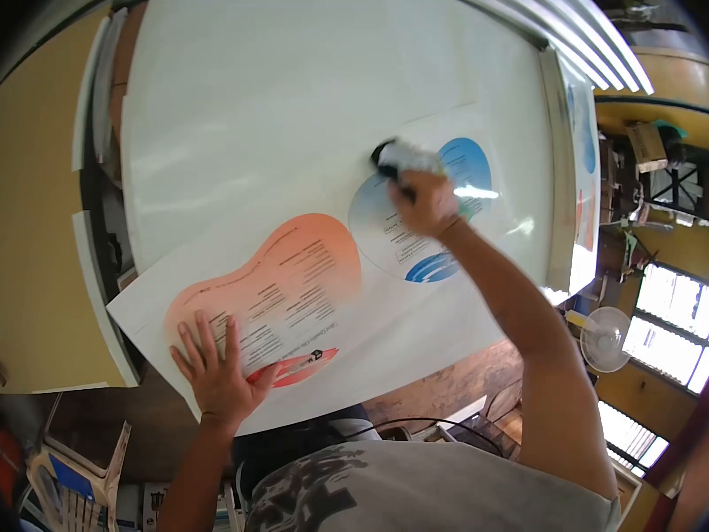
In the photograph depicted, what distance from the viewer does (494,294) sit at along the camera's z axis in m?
0.305

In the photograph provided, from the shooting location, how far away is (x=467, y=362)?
66.22 inches

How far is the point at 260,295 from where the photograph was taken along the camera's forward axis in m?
0.346

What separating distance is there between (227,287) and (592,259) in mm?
1040

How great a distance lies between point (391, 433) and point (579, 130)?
191.4cm

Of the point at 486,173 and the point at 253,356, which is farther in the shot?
the point at 486,173

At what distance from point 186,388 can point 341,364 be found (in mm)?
252

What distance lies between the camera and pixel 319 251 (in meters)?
0.366

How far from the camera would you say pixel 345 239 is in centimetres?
37.8

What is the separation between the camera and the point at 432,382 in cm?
164.1

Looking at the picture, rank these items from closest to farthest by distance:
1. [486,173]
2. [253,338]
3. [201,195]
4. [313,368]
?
[201,195] → [253,338] → [313,368] → [486,173]

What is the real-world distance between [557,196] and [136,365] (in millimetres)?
1057

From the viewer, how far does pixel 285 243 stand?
0.344 meters

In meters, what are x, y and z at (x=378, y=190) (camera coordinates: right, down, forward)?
(0.035, -0.108, 0.379)

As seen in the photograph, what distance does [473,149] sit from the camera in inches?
16.89

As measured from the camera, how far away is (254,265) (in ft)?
1.091

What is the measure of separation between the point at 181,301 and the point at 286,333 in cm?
15.6

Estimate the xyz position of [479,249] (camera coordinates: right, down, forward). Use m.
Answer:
(0.167, -0.024, 0.336)

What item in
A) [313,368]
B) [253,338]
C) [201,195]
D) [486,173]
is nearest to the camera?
[201,195]

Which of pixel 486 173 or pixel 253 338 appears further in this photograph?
pixel 486 173

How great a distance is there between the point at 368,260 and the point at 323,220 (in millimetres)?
91

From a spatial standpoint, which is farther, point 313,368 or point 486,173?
point 486,173

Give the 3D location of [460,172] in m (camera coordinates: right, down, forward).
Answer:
(0.182, -0.164, 0.425)
